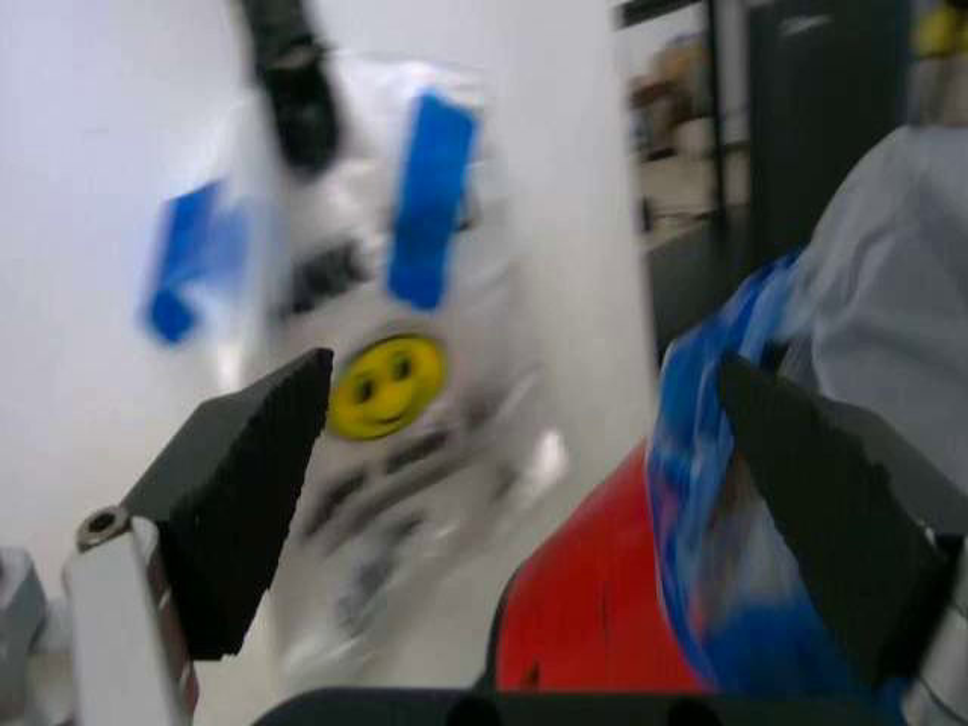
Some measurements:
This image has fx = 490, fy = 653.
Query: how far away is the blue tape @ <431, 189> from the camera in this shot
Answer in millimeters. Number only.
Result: 410
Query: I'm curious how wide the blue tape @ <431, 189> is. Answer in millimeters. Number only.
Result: 50
